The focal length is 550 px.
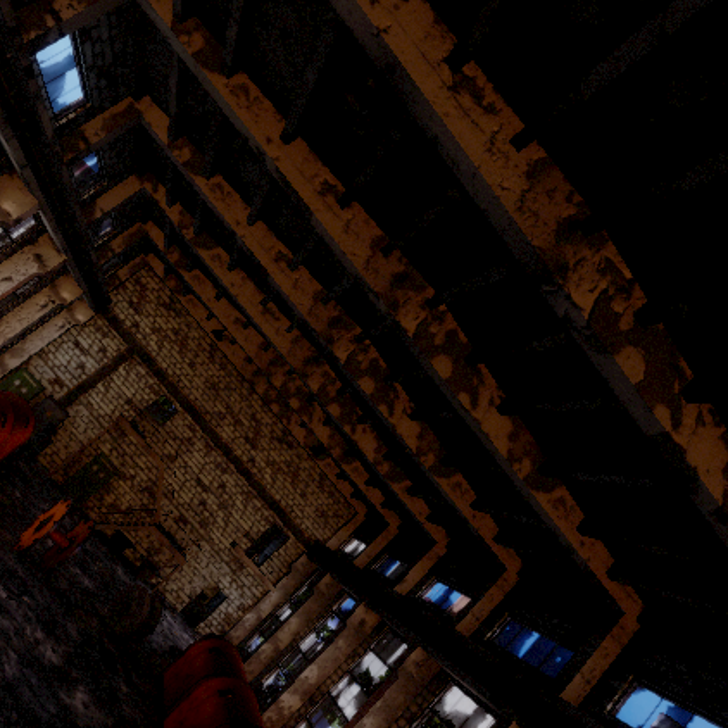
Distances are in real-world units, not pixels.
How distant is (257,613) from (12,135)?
23.6 meters

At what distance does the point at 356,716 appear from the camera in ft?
49.9

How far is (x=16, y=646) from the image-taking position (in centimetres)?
1028

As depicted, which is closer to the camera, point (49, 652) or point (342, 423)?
point (49, 652)

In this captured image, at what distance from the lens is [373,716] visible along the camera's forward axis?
49.6 ft

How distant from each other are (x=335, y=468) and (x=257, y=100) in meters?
21.0

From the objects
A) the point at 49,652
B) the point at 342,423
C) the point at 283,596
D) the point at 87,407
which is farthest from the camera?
the point at 283,596

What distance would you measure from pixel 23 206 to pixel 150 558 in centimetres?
1835

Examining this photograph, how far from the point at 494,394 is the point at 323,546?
17.8 m

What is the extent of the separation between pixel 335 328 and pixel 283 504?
1534 centimetres

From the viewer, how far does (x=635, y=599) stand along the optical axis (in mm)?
13224

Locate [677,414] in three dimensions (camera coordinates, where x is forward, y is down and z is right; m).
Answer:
(8.28, 0.75, 4.42)

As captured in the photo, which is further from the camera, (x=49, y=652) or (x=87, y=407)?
(x=87, y=407)

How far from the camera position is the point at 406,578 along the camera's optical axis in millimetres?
20742

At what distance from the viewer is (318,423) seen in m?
24.9

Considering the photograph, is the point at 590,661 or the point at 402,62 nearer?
the point at 402,62

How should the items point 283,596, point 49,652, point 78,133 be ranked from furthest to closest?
point 283,596, point 78,133, point 49,652

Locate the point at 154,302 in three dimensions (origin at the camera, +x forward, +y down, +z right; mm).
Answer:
(27474, -3082, -10712)

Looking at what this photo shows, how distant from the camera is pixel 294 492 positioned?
2879cm

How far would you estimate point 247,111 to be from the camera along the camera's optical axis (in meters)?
11.3

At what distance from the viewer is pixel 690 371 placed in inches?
333

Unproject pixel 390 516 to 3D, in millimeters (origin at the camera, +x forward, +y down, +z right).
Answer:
(25598, 7183, 1176)

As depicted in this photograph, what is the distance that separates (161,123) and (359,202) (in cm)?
708
